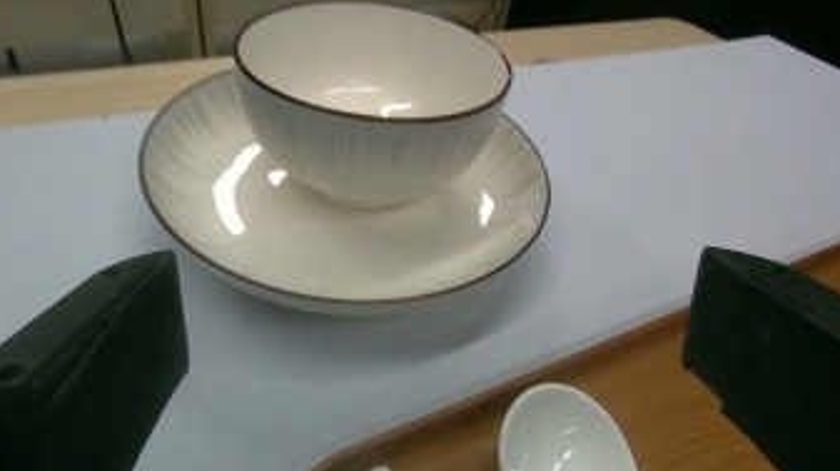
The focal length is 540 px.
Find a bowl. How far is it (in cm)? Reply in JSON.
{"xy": [375, 83], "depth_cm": 27.4}
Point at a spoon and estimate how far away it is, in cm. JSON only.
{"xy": [567, 462], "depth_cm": 16.2}
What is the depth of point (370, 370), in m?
0.198
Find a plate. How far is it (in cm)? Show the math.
Pixel: (327, 257)
Edges: (139, 170), (538, 235)
Span in pixels = √((538 − 139)² + (235 − 170)²) = 404 px
Actual span ≈ 16.3 cm
Distance from the camera = focal length × actual span / span in pixels = 540 × 16.3 / 404 = 21.8 cm
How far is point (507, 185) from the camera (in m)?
0.259
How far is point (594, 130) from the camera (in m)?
0.346
